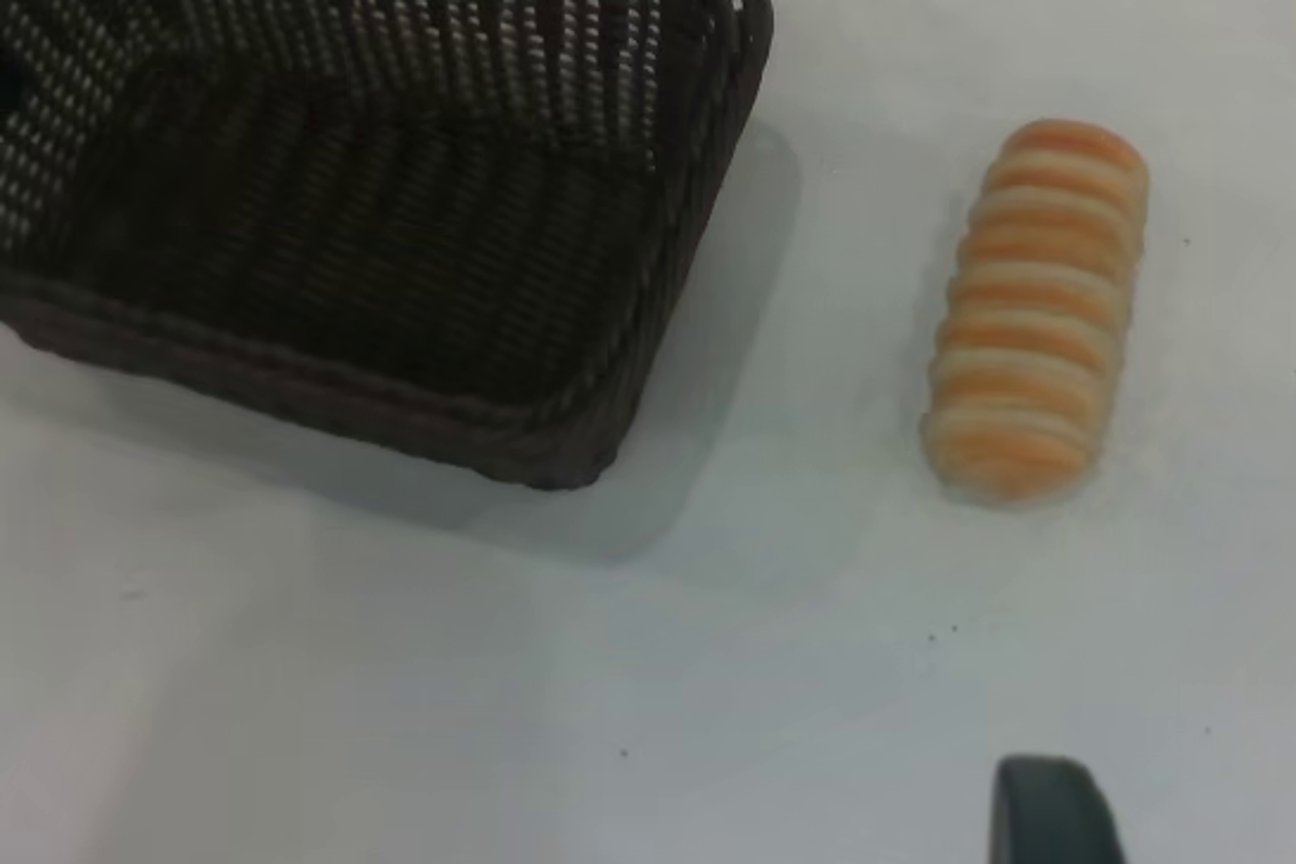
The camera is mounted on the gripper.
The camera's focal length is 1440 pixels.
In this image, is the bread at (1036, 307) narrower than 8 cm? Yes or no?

Yes.

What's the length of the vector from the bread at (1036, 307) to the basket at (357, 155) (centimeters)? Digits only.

27.6

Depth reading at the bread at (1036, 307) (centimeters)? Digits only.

49.1

